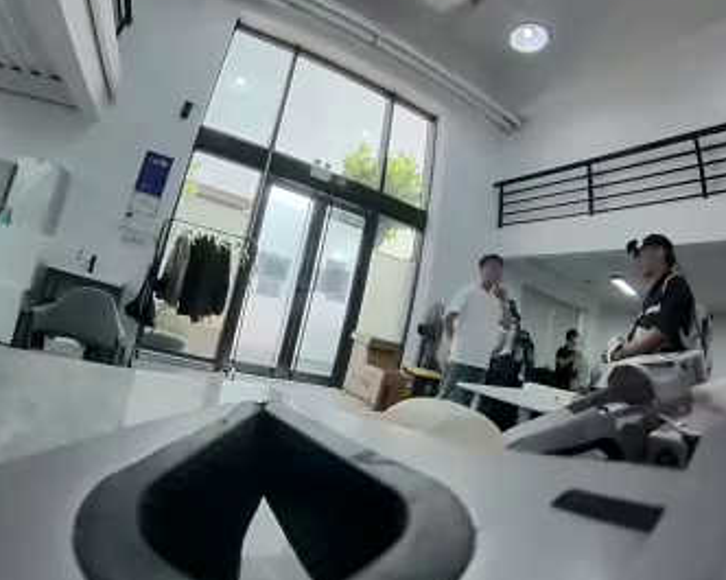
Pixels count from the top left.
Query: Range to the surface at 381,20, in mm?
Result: Around 3986 millimetres.
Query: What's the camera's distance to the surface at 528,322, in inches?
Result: The surface at 528,322 sits about 255.2 inches away.
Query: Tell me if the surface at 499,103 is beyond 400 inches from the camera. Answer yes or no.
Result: no
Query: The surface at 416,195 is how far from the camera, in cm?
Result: 507.1 centimetres from the camera.
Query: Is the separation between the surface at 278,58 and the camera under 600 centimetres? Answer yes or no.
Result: yes
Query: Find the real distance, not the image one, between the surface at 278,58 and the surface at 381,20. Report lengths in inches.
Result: ~64.6 inches
